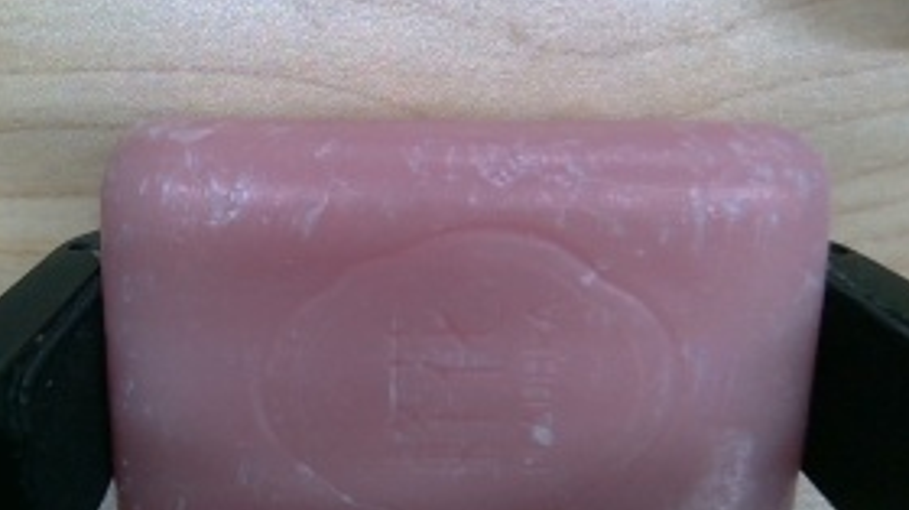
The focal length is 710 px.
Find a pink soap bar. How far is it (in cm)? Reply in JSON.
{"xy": [462, 323], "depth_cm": 6.8}
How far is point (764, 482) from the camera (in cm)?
7.3
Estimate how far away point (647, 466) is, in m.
0.072
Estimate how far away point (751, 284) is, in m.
0.068
